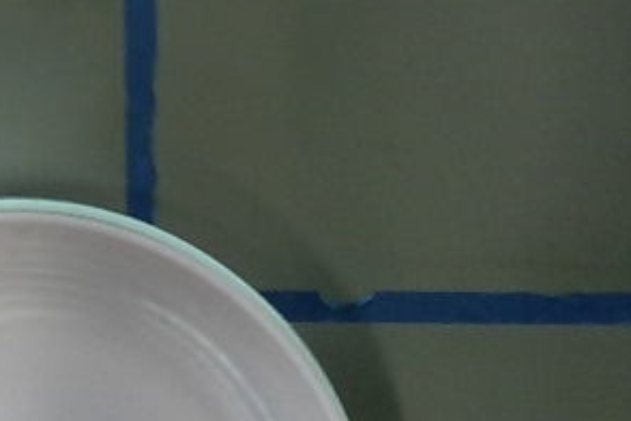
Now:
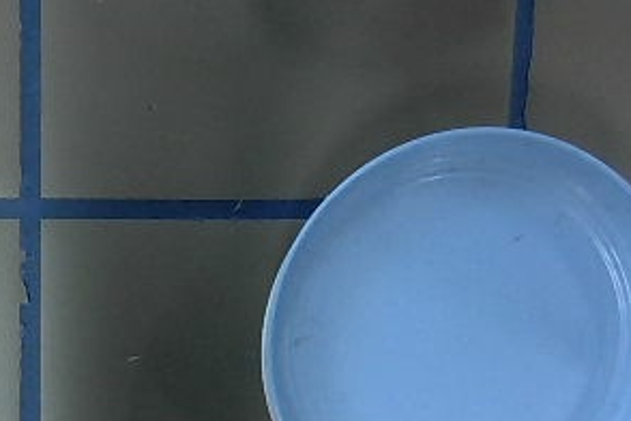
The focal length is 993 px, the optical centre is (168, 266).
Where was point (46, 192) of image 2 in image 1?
out of view
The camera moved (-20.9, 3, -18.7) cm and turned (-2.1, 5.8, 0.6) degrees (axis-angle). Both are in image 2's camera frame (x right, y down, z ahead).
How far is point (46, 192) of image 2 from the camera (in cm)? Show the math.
Match in image 1: out of view, so can't triangulate
Depth by eye ≈ 48.4 cm
